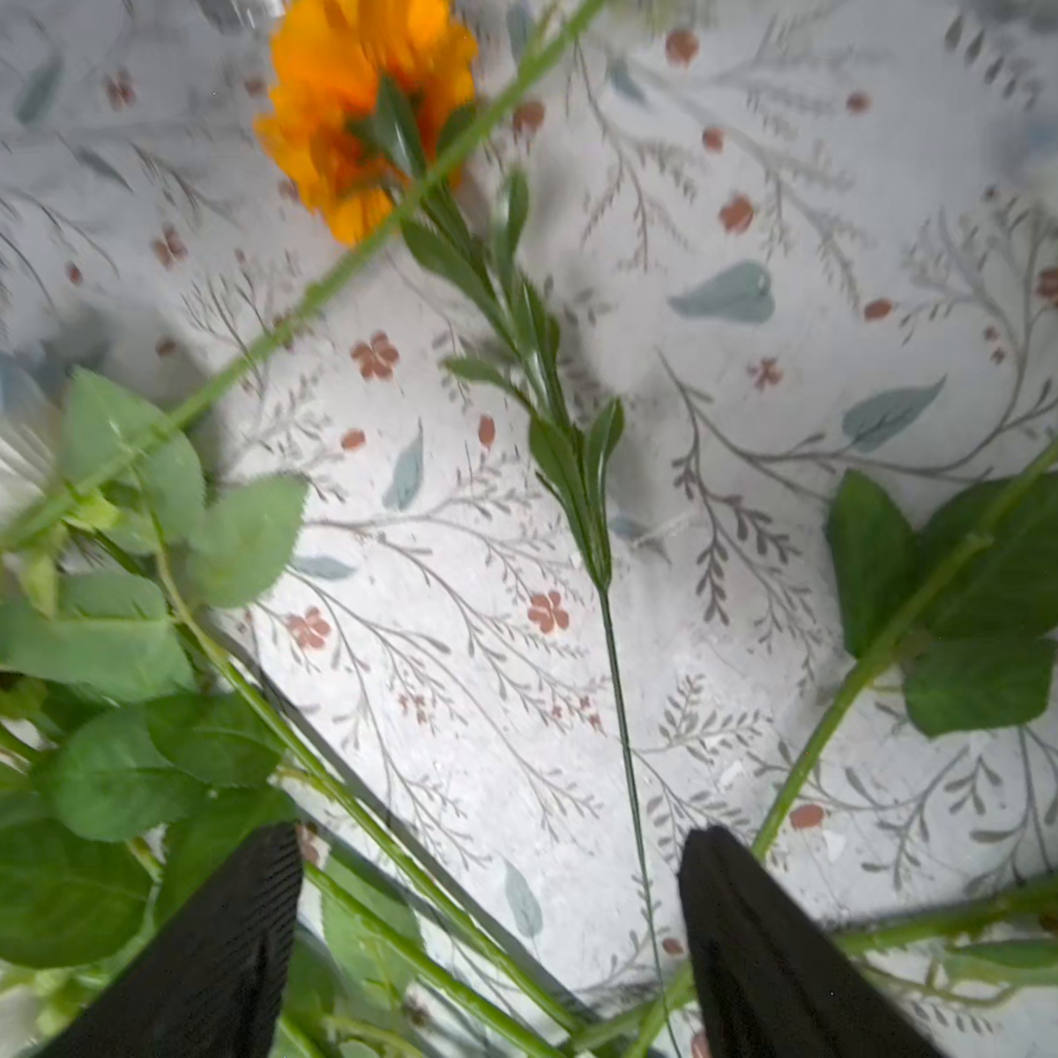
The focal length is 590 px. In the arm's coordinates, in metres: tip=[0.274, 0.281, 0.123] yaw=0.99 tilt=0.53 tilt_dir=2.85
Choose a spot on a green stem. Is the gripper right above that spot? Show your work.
Green stem: at (442, 979)
Going straight down, the gripper lands at: (565, 691)
Offset right in the picture ≈ -0.042 m
Offset up in the picture ≈ -0.096 m
Picture right, in the arm's axes = (cos(yaw), sin(yaw)) = (cos(0.99), sin(0.99)) = (0.549, 0.836)
Picture up, in the arm's axes = (-sin(yaw), cos(yaw)) = (-0.836, 0.549)
Move = offset right × picture right + offset up × picture up = -0.042 × (0.549, 0.836) + (-0.096) × (-0.836, 0.549) = (0.057, -0.088) m
Target = tip + move = (0.274, 0.281) + (0.057, -0.088) = (0.331, 0.193) m
Distance to move = √(0.057² + (-0.088)²) = 0.105 m
Lined up (within 0.02 m)? 0.105 ≥ 0.02, so no
